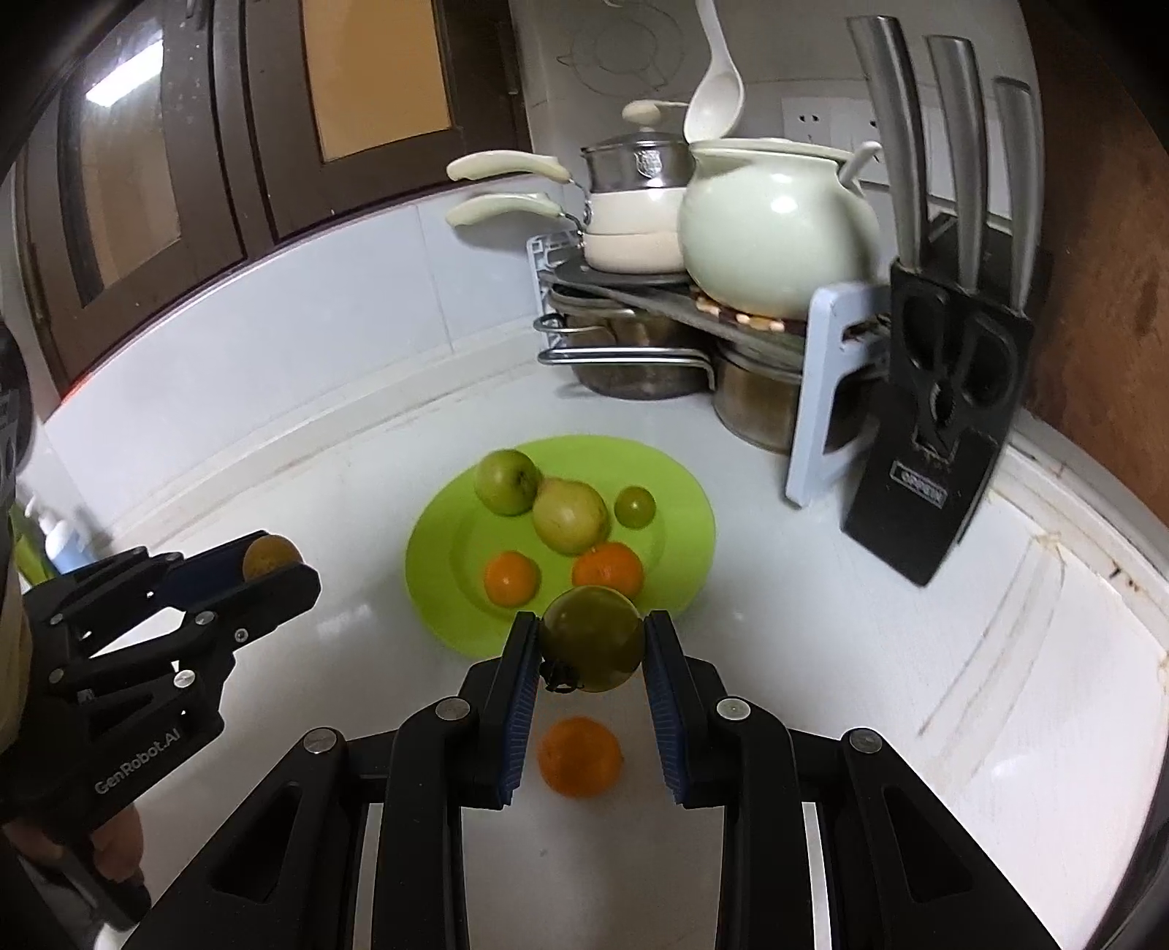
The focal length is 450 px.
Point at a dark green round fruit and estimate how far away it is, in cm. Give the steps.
Position in the image: (592, 636)
Endpoints: (591, 585), (591, 692)
Span in the image = 692 - 585 = 107 px
Physical span ≈ 2.8 cm
Distance from the camera = focal length * physical span / span in the image = 450 * 2.8 / 107 = 11.8 cm
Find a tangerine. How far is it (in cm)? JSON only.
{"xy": [581, 757], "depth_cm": 17.7}
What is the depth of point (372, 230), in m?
0.394
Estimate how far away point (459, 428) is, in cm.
47.4
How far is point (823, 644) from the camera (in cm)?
23.5
